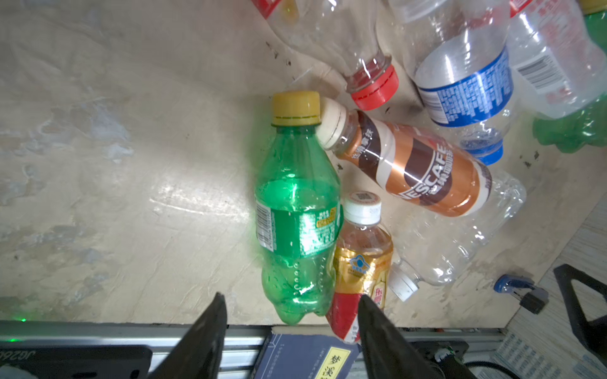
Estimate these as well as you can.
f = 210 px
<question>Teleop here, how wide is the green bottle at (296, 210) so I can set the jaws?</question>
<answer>0.055 metres.</answer>
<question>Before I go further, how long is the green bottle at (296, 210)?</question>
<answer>0.146 metres.</answer>
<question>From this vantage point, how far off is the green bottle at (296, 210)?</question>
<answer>0.126 metres.</answer>
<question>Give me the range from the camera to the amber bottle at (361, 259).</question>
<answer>0.173 metres.</answer>
